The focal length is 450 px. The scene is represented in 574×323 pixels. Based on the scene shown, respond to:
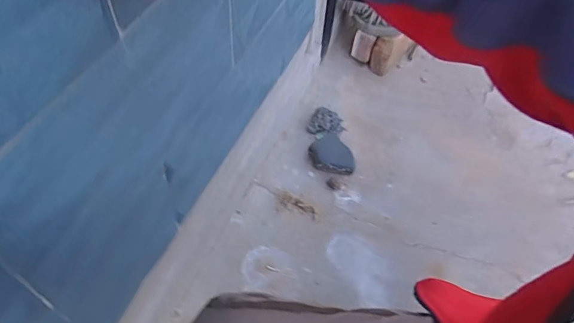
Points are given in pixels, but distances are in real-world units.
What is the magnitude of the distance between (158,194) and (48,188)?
0.22 metres

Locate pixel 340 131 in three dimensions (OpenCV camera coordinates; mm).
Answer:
(124, -69, 1048)

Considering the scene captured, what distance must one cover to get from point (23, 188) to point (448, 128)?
94.8 cm

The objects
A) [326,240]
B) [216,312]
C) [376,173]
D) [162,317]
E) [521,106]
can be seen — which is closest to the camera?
[521,106]

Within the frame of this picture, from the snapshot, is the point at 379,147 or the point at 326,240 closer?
the point at 326,240

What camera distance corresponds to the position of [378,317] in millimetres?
448

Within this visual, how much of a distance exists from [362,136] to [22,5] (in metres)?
0.85

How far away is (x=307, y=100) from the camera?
1.14m

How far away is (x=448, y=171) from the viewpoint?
101.7cm

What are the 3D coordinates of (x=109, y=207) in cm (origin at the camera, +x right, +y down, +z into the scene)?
(-19.7, 5.2, 50.2)

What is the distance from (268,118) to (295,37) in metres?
0.19

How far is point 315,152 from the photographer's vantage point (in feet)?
3.19

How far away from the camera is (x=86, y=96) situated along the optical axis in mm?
383

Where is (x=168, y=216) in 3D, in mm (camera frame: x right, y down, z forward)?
(-179, 83, 682)

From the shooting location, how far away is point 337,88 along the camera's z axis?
3.848 feet

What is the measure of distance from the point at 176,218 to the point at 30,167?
35.7cm

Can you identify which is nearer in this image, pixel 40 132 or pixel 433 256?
pixel 40 132

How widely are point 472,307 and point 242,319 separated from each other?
0.25 m

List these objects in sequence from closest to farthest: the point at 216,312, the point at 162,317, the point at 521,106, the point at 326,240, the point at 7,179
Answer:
1. the point at 521,106
2. the point at 7,179
3. the point at 216,312
4. the point at 162,317
5. the point at 326,240

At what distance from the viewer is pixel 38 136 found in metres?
0.35

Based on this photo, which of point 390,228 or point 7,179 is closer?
point 7,179

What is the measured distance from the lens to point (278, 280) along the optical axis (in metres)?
0.84

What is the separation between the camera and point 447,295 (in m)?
0.49
